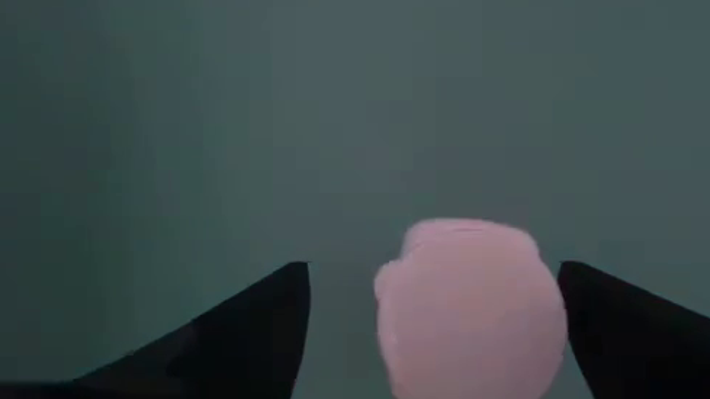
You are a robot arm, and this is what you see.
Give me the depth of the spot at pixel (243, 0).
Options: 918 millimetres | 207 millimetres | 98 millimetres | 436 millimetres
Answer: 207 millimetres
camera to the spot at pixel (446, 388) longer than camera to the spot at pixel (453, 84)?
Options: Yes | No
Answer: No
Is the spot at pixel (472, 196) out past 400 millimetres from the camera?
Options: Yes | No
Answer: No
